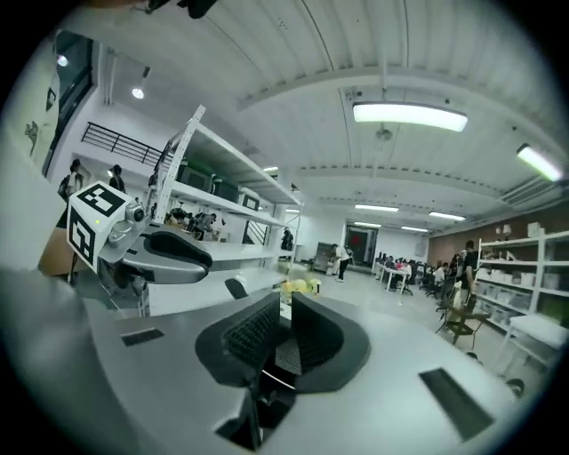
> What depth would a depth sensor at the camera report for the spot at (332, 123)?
1.56 m
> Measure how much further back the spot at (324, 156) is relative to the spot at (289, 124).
0.65 m
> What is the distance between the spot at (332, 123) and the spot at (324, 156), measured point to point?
0.86 m
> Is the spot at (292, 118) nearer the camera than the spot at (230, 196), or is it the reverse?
The spot at (230, 196)
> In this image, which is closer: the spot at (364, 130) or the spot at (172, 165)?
The spot at (172, 165)
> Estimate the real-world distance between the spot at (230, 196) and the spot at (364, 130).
1.98 m
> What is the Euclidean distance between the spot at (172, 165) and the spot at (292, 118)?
1.75 m
